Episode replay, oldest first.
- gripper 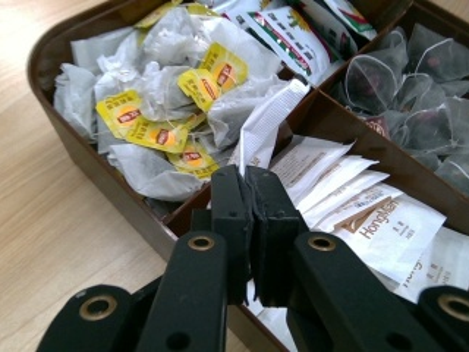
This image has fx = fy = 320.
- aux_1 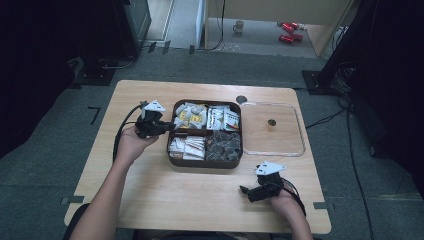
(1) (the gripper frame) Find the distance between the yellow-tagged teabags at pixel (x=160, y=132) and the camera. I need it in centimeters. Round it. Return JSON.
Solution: {"estimate_cm": 18}
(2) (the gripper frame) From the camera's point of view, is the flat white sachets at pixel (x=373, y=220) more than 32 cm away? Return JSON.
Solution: {"estimate": false}
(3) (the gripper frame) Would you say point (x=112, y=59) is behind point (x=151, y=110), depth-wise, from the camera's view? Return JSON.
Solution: {"estimate": true}
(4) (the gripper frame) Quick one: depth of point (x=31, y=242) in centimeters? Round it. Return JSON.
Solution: {"estimate_cm": 18}
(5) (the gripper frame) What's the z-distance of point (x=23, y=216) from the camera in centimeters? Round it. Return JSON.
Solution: {"estimate_cm": 18}
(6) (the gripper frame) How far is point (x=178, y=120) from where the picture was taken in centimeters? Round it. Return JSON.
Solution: {"estimate_cm": 19}
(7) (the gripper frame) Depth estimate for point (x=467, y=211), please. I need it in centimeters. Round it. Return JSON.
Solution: {"estimate_cm": 18}
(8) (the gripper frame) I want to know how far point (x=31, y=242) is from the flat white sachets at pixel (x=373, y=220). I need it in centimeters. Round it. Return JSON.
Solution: {"estimate_cm": 19}
